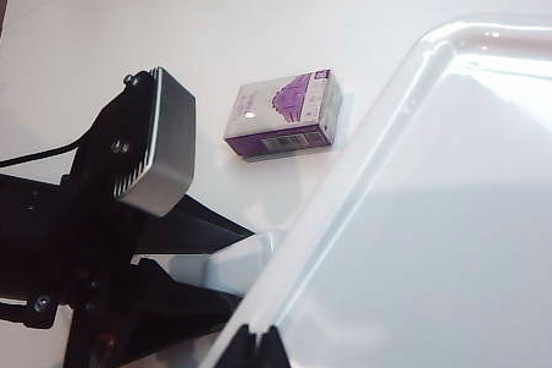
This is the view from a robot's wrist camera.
1. Ignoring left-right and up-down, how far ahead of the fingers along the approach axis is the white-and-purple box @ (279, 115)? Use metres. Answer in JSON.
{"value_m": 0.269}
